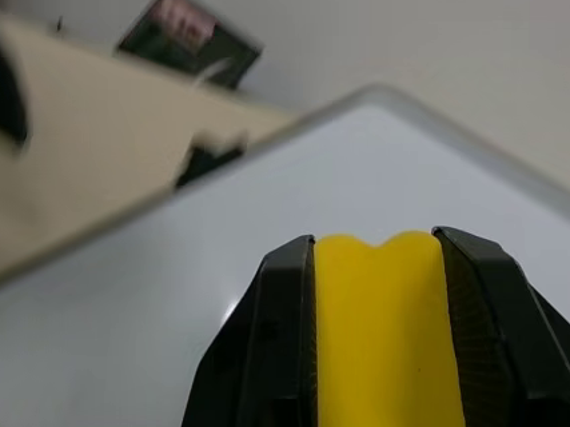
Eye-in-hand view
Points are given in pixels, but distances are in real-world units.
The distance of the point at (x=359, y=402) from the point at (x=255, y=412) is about 2.8 cm.
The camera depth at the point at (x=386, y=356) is 8.8 cm.
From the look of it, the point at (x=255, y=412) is 6.1 cm from the camera.
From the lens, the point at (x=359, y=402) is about 8.3 cm away.
